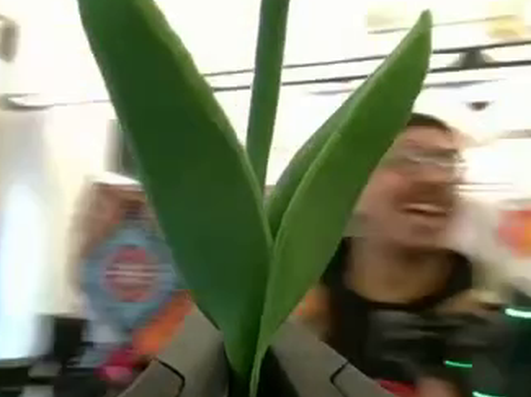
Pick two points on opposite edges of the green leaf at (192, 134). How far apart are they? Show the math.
Physical span ≈ 1.5 cm
Endpoints: (137, 158), (226, 121)
Span in the image = √((226 - 137)² + (158 - 121)²) = 96 px
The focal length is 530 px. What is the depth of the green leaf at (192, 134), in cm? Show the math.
Distance from the camera = focal length × physical span / span in the image = 530 × 1.5 / 96 = 8.3 cm
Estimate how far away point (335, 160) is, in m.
0.088
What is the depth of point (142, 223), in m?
2.011
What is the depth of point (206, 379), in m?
0.067
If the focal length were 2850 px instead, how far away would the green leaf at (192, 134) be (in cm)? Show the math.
Distance from the camera = focal length × physical span / span in the image = 2850 × 1.5 / 96 = 44.5 cm
